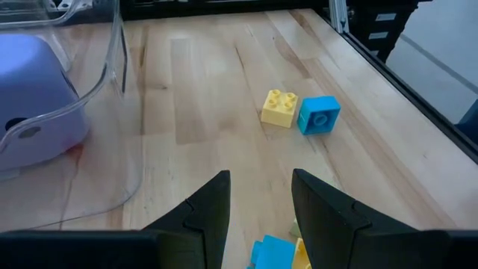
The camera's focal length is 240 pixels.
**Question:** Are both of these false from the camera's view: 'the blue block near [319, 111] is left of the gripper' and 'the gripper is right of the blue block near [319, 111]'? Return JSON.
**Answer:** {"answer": "yes"}

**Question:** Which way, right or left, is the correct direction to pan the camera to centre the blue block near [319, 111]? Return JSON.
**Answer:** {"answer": "right"}

